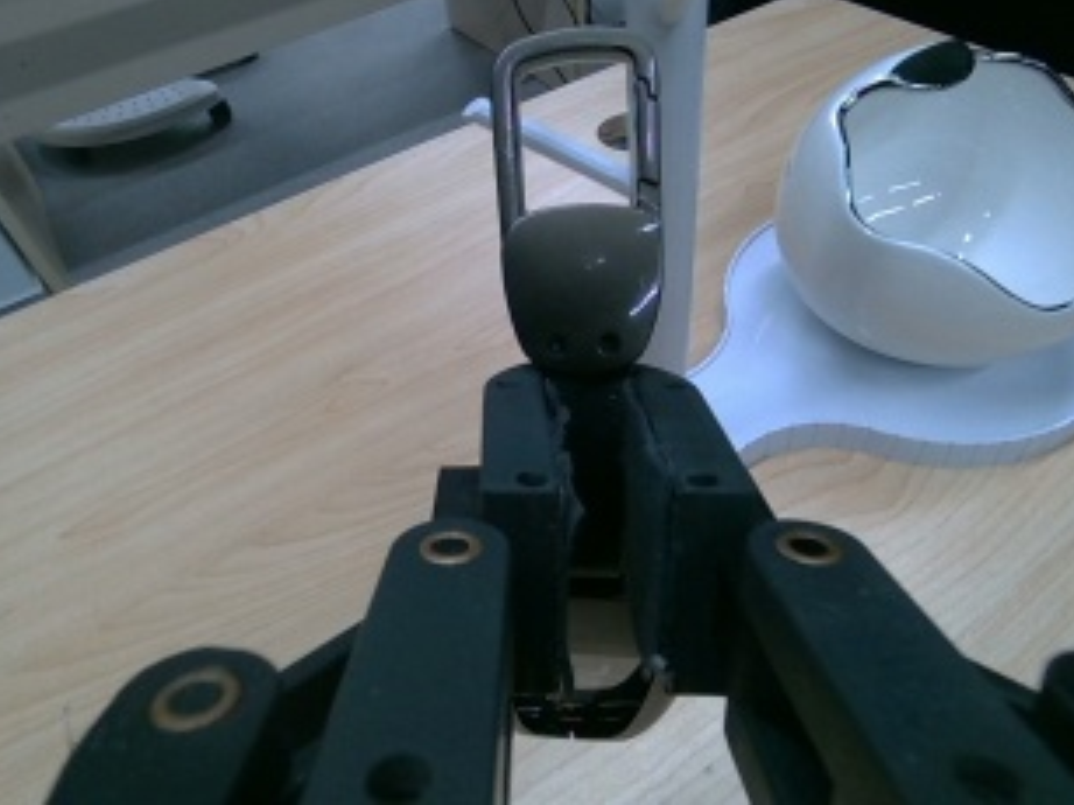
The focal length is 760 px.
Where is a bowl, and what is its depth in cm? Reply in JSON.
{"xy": [967, 201], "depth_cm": 33.8}
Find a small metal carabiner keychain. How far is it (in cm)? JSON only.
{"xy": [582, 250], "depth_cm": 11.0}
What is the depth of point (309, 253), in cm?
44.3
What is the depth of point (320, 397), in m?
0.36
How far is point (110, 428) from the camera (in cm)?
36.4
